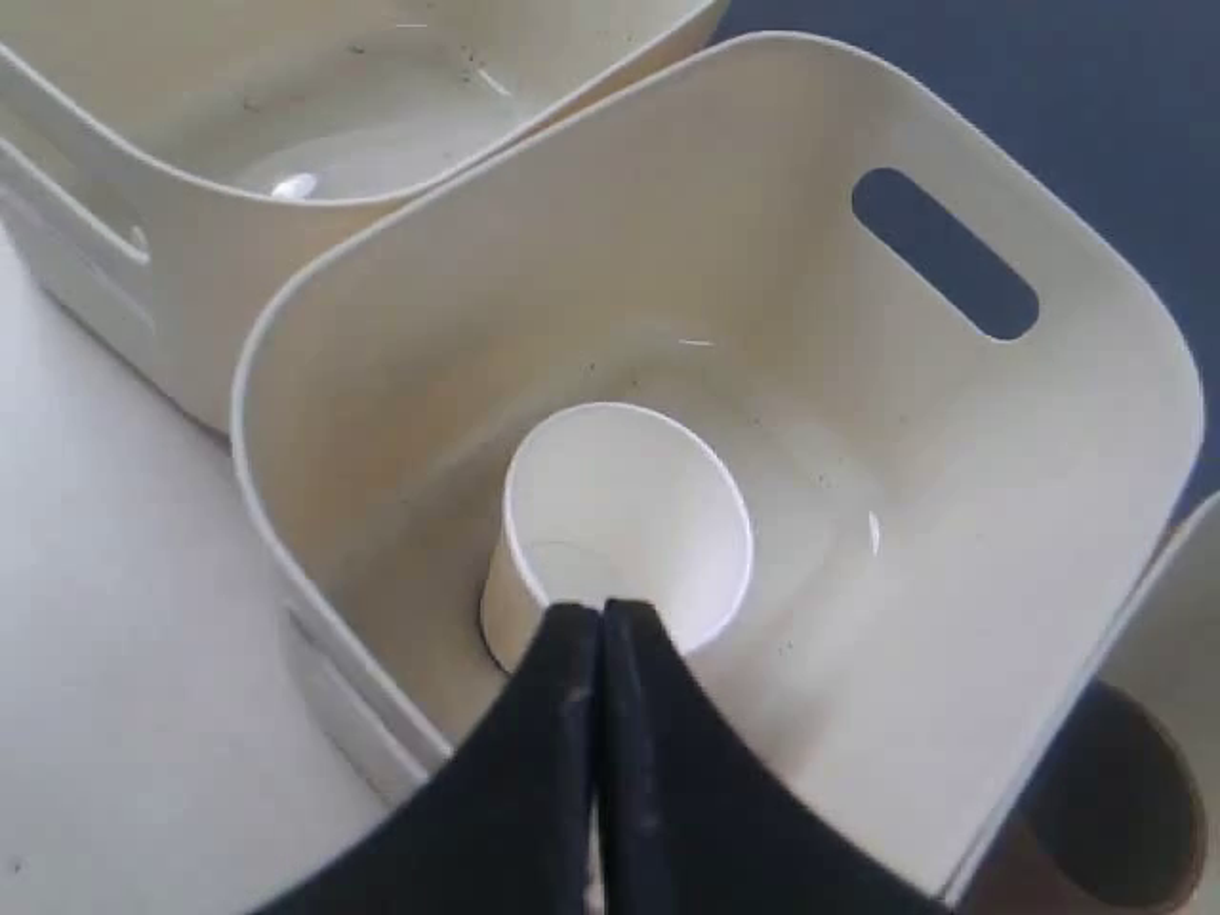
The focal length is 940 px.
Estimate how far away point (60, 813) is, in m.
0.259
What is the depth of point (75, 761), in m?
0.266
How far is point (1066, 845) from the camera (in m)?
0.261
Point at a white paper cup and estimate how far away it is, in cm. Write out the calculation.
Location: (624, 506)
Endpoints: (498, 541), (747, 517)
Size in the image = sqrt((747 - 498)**2 + (541 - 517)**2) = 250 px
Real size ~ 7.0 cm
Depth = focal length * real size / size in the image = 940 * 7.0 / 250 = 26.3 cm
